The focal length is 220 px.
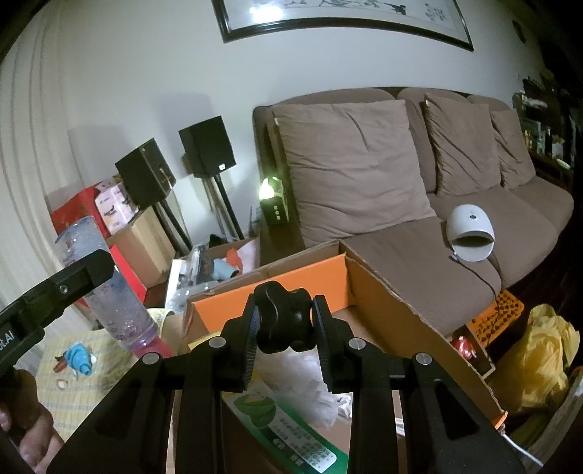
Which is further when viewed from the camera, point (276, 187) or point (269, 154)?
point (269, 154)

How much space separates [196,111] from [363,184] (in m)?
0.773

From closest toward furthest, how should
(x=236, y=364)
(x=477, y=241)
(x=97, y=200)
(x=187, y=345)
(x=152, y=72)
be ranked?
1. (x=236, y=364)
2. (x=187, y=345)
3. (x=477, y=241)
4. (x=97, y=200)
5. (x=152, y=72)

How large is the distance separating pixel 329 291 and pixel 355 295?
0.041m

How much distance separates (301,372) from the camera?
7.38 inches

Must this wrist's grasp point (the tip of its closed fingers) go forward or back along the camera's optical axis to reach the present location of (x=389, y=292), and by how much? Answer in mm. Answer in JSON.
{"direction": "forward", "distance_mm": 98}

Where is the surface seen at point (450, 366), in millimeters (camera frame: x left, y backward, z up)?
(-148, -138, -113)

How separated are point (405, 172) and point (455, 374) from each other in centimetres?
75.3

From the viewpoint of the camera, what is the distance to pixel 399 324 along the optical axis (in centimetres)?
21.8

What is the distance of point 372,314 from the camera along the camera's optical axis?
0.284 metres

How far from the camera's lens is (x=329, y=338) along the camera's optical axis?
0.082m

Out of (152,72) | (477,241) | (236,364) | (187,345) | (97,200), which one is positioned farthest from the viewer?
(152,72)

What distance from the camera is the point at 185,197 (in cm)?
100.4

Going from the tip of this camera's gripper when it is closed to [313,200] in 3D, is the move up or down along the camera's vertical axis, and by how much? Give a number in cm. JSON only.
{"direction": "up", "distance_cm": 17.0}

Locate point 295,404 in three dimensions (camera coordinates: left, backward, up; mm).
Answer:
(-8, -157, -142)

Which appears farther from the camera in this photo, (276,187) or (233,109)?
(233,109)

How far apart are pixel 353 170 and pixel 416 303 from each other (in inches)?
18.12

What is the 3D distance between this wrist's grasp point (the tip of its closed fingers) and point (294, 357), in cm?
11.1

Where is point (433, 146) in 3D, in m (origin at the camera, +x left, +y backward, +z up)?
(-0.653, -0.769, 0.422)

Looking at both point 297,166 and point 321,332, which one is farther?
point 297,166

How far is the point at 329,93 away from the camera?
0.756 metres

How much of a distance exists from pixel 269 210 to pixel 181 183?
2.180 feet

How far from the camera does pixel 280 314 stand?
0.101 meters

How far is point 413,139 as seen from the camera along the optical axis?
0.763m

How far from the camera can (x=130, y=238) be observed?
646 millimetres

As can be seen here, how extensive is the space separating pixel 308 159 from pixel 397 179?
0.328m

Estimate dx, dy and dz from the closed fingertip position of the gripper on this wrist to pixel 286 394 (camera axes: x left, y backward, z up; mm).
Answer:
(1, -38, -100)
